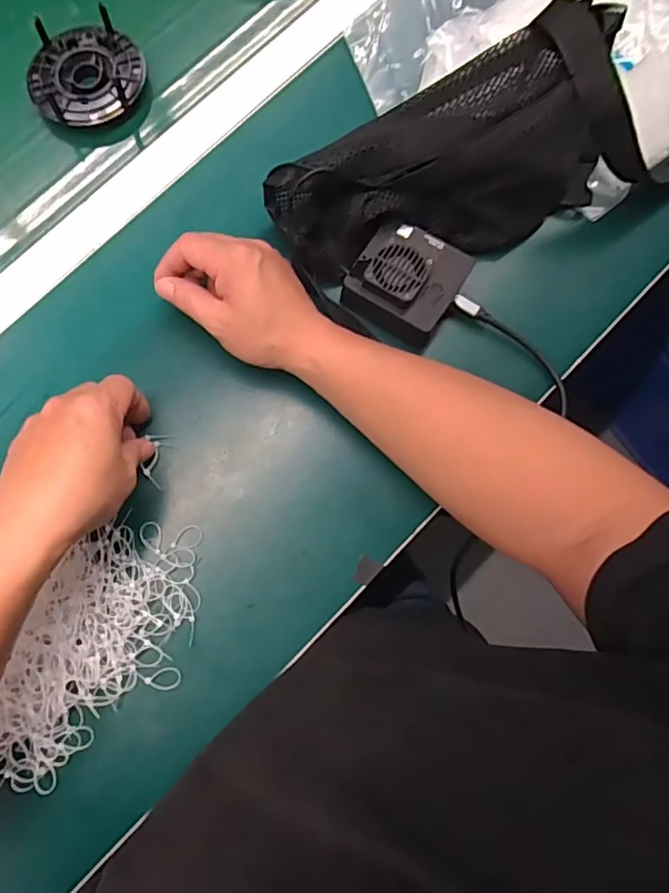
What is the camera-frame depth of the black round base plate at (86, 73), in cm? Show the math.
Edges: (99, 3), (99, 127)
Real size across the view ≈ 10.9 cm
Size in the image = 127 - 3 = 124 px
Focal length ≈ 550 px
Distance from the camera = focal length · real size / size in the image = 550 · 10.9 / 124 = 48.3 cm
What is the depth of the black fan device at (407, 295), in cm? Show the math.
Edges: (432, 235), (377, 326)
Real size across the view ≈ 8.1 cm
Size in the image = √((432 - 377)² + (326 - 235)²) = 106 px
Distance from the camera = focal length · real size / size in the image = 550 · 8.1 / 106 = 42.0 cm
